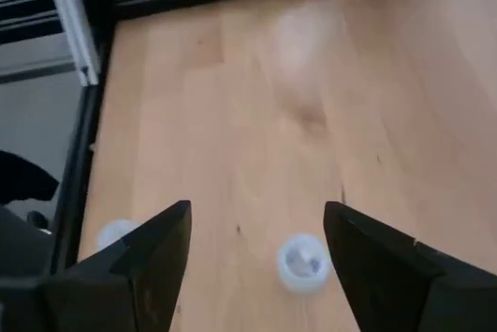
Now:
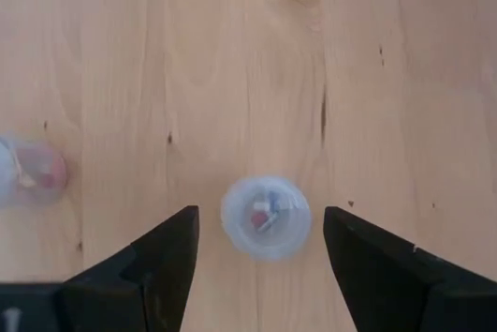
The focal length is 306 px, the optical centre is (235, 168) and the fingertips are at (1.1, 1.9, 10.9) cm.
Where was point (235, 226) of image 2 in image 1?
[283, 270]
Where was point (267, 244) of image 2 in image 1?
[304, 276]
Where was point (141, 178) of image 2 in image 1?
[220, 258]
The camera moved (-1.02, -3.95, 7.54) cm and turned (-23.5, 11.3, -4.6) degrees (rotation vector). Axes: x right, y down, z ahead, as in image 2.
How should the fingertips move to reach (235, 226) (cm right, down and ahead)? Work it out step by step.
In image 1: (283, 270)
Lens distortion: small
Without the rotation = (283, 270) rotated by (23.5, -11.3, 4.6) degrees = (218, 141)
Disparity in y = 141 - 226 = -85 px
Pixels from centre = 141 - 168 = -27 px
Depth = (focal length * move down - pixels from centre * move ahead) / disparity = (306 * (-3.95) - (-27) * 7.54) / (-85) = (-1208.7 - (-203.58)) / (-85) = -1005.12 / (-85) = 11.8 cm
Right of the camera = (x - centre x) * depth / focal length = (235 - 235) * 11.8 / 306 = 0.0 cm
Down from the camera = (y - centre y) * depth / focal length = (226 - 168) * 11.8 / 306 = 2.2 cm
From the fingertips = (right, down, depth) - fingertips = (0.0, 2.2, 11.8) - (1.1, 1.9, 10.9) = (-1.1, 0.3, 0.9) cm
Is that point where the fingertips would close? maybe
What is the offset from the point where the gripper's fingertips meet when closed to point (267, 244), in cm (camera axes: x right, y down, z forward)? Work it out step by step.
In image 1: (304, 276)
Lens distortion: small
Without the rotation = (304, 276) rotated by (23.5, -11.3, 4.6) degrees = (236, 148)
Disparity in y = 148 - 244 = -96 px
Pixels from centre = 148 - 168 = -20 px
Depth = (focal length * move down - pixels from centre * move ahead) / disparity = (306 * (-3.95) - (-20) * 7.54) / (-96) = (-1208.7 - (-150.8)) / (-96) = -1057.9 / (-96) = 11.0 cm
Right of the camera = (x - centre x) * depth / focal length = (267 - 235) * 11.0 / 306 = 1.2 cm
Down from the camera = (y - centre y) * depth / focal length = (244 - 168) * 11.0 / 306 = 2.7 cm
From the fingertips = (right, down, depth) - fingertips = (1.2, 2.7, 11.0) - (1.1, 1.9, 10.9) = (0.1, 0.8, 0.1) cm
Is that point where the fingertips would close? yes
